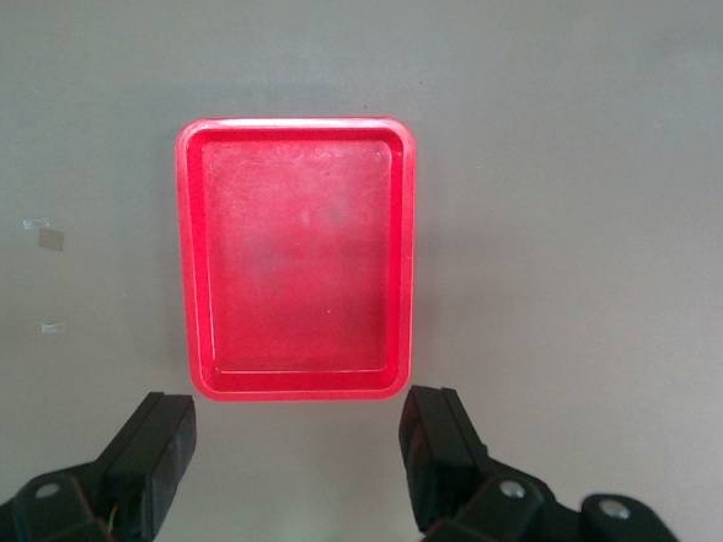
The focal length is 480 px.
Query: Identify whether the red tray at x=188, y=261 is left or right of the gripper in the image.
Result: left
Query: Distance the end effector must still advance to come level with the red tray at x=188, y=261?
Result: 0.389 meters
